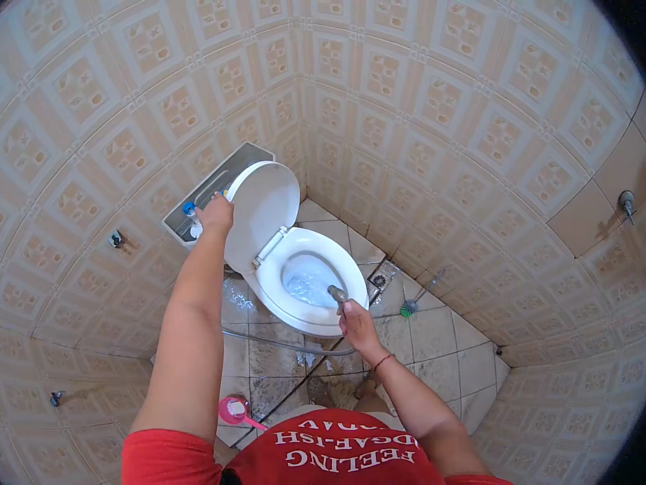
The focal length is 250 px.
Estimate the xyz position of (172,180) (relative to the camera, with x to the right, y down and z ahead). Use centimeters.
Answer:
(-47.6, -20.4, 67.2)

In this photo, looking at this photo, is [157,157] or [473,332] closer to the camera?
[157,157]

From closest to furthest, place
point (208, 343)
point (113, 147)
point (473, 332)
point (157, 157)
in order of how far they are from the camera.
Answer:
1. point (208, 343)
2. point (113, 147)
3. point (157, 157)
4. point (473, 332)

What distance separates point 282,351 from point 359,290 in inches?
22.76

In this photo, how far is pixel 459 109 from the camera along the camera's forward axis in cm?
55.9

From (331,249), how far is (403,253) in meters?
0.57

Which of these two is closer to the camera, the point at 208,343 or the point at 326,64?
the point at 208,343

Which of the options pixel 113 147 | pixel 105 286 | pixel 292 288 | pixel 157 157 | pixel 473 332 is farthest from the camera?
pixel 473 332

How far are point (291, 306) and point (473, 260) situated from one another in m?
0.82

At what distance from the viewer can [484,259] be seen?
924mm

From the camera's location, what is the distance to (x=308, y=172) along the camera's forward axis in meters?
1.38

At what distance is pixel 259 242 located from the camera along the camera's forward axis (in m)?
0.95

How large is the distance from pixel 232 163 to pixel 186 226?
11.29 inches

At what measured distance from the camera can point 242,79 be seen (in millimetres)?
653

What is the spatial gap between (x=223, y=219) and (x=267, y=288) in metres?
0.53

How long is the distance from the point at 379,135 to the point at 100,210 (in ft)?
3.18

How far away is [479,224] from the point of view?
0.81 meters

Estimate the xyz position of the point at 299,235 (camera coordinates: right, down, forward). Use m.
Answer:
(-0.093, -0.029, 1.004)

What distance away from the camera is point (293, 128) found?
1023 millimetres

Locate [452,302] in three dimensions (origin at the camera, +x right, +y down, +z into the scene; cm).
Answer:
(78.2, 35.0, 131.0)

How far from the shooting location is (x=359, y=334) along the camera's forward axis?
1.482 feet

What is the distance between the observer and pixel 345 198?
1.32 m
